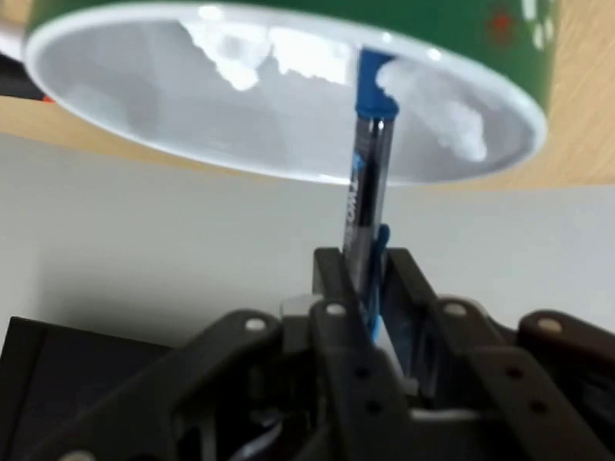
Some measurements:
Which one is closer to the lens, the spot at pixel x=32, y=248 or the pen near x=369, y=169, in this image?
pen near x=369, y=169
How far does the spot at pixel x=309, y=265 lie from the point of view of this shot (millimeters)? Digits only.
1368
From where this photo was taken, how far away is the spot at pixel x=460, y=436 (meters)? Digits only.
0.094
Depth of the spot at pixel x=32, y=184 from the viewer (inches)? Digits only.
59.9
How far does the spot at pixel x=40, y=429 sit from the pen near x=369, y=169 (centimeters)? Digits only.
136.4
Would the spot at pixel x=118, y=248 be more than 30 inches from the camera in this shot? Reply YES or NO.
YES.
